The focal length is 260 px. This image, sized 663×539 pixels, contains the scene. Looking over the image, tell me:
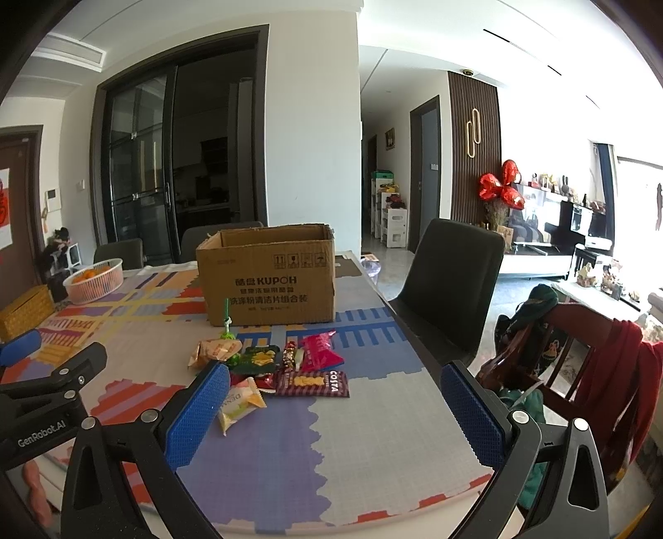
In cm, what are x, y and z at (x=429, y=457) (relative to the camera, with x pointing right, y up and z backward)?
(9.4, -17.1, -20.1)

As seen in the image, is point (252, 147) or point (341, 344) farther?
point (252, 147)

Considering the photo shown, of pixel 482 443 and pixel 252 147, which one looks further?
pixel 252 147

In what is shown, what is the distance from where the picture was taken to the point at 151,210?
4.961ft

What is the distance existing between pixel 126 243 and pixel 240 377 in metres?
1.007

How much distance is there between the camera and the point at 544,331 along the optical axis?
1.277 feet

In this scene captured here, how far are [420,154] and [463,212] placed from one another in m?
1.396

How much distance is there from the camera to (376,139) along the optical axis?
14.835 ft

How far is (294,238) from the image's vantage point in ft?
1.713

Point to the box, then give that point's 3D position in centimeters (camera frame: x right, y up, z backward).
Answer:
[267, 276], at (-10.8, 1.5, -40.1)

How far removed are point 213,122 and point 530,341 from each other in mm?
2448

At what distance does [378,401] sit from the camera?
0.922 ft

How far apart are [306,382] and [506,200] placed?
2.683 m

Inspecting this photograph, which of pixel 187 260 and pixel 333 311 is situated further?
pixel 187 260

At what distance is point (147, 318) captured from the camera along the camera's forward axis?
1.488 feet

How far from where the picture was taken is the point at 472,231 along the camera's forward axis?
71.6cm

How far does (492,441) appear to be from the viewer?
2.28 inches

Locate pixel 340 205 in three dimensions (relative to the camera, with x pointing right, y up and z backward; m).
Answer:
(0.035, 0.504, -1.562)
